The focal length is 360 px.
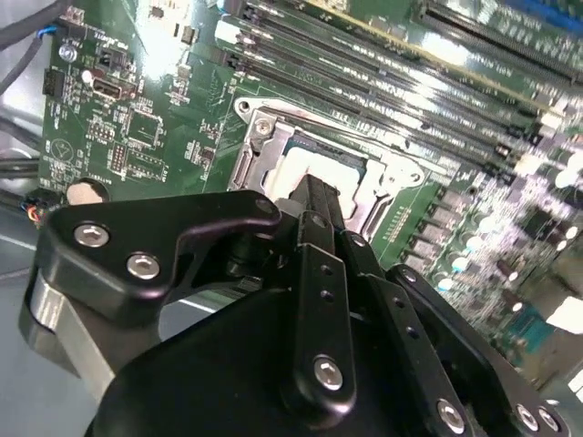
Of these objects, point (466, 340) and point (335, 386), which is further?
point (466, 340)

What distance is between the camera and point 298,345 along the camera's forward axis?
6.5 centimetres

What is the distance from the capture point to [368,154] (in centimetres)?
18.4

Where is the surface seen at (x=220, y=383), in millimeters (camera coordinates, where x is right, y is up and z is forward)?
(-12, -28, 60)

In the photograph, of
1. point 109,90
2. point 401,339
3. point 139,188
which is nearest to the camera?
point 401,339

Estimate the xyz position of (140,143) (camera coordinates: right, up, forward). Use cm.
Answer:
(-8.0, 3.9, 19.1)

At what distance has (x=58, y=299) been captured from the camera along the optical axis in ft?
0.225

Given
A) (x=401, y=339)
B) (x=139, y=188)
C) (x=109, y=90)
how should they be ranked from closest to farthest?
(x=401, y=339) < (x=109, y=90) < (x=139, y=188)

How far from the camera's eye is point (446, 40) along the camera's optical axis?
163mm

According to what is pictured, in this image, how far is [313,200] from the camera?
138mm

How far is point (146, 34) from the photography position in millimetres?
170

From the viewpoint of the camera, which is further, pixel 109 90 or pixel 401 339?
pixel 109 90

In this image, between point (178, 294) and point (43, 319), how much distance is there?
0.031 meters

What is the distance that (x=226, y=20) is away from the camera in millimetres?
151

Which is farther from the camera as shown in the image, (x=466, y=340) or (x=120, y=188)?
(x=120, y=188)

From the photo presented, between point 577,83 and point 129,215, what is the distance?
191 mm

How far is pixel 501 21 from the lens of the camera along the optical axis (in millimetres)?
159

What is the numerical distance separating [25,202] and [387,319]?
0.198m

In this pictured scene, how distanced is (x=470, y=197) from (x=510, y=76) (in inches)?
2.43

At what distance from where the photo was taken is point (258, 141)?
18.4 cm

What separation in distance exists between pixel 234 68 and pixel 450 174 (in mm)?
121

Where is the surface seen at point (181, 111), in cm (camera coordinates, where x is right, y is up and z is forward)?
(-5.5, 5.4, 18.3)

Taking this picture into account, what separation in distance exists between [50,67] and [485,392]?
0.731 feet
